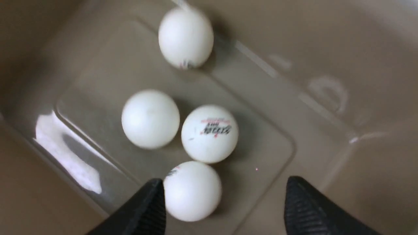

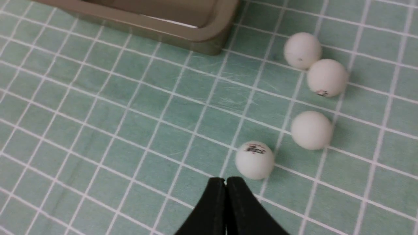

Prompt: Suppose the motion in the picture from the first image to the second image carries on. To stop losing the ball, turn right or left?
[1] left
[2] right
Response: 2

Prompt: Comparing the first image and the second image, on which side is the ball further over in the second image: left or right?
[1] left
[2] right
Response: 2

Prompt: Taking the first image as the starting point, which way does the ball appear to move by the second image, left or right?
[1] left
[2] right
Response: 2

